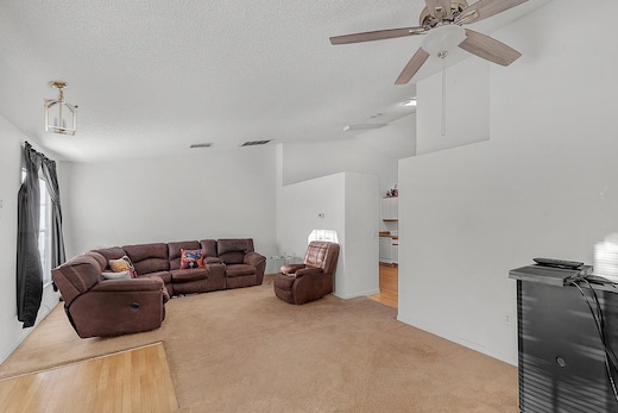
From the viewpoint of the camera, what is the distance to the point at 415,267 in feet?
12.3

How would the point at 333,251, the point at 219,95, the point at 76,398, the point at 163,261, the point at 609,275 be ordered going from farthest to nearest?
the point at 163,261, the point at 333,251, the point at 219,95, the point at 76,398, the point at 609,275

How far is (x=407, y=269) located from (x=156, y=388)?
2.95m

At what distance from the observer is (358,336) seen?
3.45 m

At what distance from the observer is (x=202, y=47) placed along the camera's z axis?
2467mm

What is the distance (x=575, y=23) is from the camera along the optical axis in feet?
7.71

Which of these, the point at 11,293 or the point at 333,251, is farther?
the point at 333,251

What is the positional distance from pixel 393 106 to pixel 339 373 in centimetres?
392

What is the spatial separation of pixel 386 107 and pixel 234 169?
4.05 m

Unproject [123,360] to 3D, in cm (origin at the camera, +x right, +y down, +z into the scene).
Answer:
(-185, 155, 315)

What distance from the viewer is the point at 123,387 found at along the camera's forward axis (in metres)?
2.64

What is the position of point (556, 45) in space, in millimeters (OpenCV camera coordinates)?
(2072, -1332, 2463)

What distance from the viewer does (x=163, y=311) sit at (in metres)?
4.12

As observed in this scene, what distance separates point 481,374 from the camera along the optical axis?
249 centimetres

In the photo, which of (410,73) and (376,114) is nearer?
(410,73)

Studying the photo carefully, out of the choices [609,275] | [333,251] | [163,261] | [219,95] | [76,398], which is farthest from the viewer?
[163,261]

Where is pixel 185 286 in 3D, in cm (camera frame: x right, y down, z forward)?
(-221, 147, 568)

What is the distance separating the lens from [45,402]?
8.05 feet

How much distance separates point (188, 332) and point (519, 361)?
3591 millimetres

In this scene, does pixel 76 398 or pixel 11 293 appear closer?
pixel 76 398

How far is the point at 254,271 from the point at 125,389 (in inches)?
148

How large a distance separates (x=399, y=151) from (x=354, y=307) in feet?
16.5

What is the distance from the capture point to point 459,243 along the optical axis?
3.18 m
